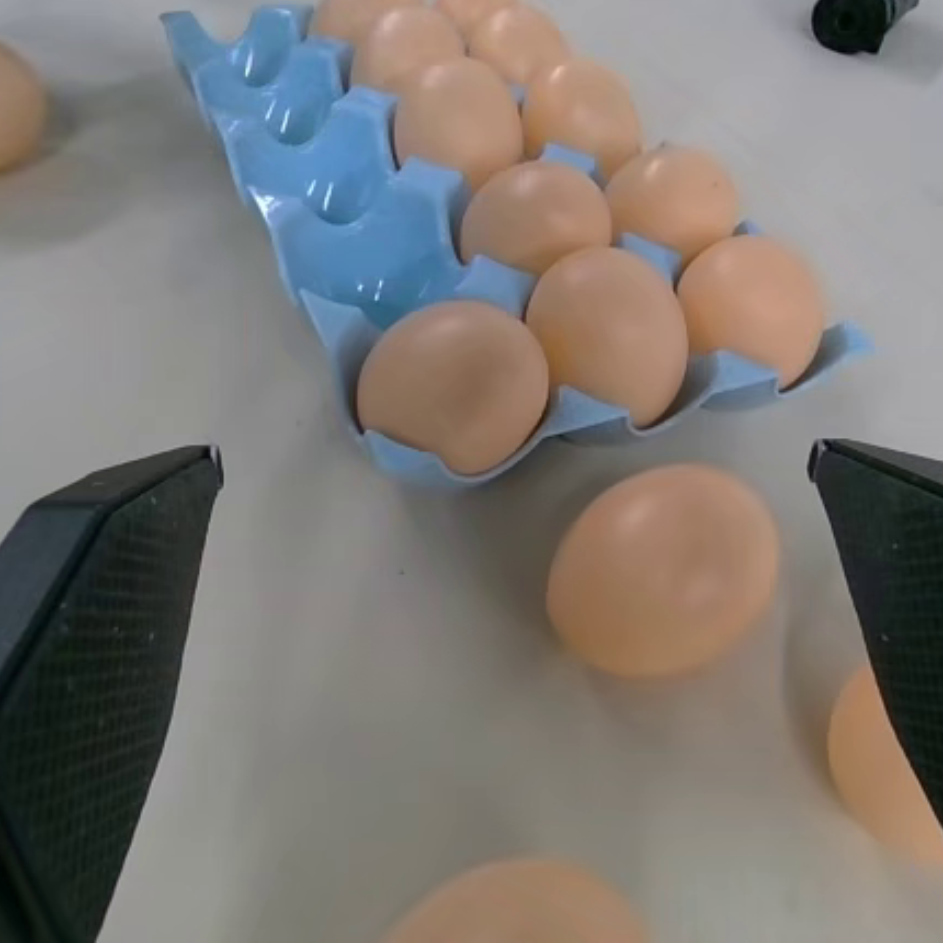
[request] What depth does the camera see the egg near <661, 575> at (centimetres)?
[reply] 16.0 centimetres
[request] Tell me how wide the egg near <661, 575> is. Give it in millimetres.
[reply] 48 millimetres
